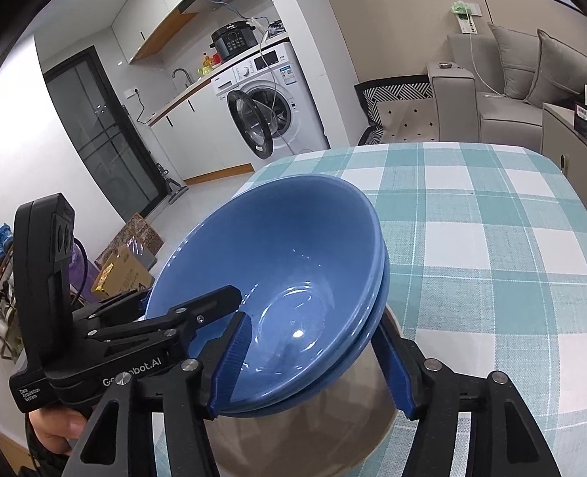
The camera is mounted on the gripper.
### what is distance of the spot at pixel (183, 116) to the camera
Around 177.3 cm.

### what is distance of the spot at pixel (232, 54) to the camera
Around 120.4 cm.

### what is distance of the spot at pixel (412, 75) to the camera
Around 122.7 cm.

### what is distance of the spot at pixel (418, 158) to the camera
Around 38.6 cm.

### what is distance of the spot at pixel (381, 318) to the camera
Around 9.8 cm.

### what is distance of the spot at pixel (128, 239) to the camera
Around 143.6 cm.

